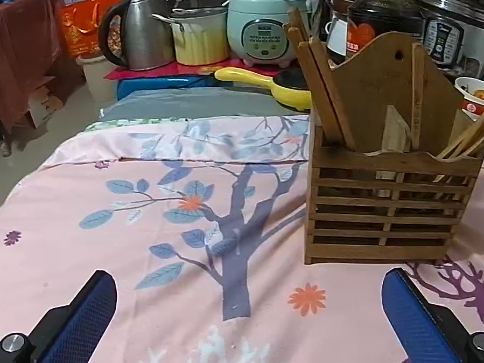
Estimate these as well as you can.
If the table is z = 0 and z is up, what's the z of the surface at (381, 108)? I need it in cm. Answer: 12.2 centimeters
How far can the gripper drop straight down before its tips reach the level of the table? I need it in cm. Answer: 12.4 centimeters
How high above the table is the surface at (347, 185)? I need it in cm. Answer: 8.0 centimeters
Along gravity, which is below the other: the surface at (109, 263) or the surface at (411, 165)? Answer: The surface at (109, 263)
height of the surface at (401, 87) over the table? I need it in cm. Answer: 14.2 centimeters
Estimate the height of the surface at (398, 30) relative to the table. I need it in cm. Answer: 19.0 centimeters
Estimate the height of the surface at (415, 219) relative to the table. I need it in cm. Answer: 4.9 centimeters
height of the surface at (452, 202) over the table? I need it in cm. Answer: 6.7 centimeters
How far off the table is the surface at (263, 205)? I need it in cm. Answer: 0.0 centimeters
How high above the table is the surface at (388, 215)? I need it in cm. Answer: 5.2 centimeters
